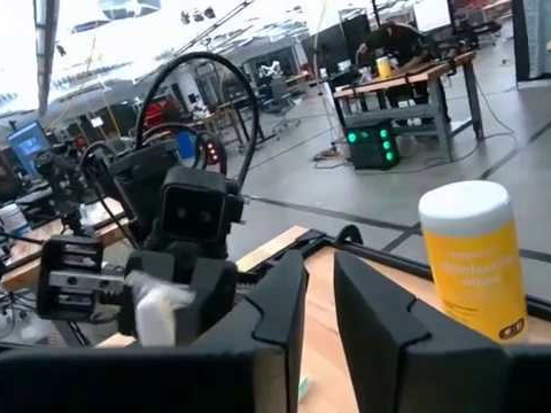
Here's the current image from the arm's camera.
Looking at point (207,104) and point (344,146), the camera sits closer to point (344,146).
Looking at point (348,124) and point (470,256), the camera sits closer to point (470,256).
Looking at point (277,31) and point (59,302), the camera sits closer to point (59,302).
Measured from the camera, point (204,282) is 0.25 m away.
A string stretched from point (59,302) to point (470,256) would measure 0.42 m.
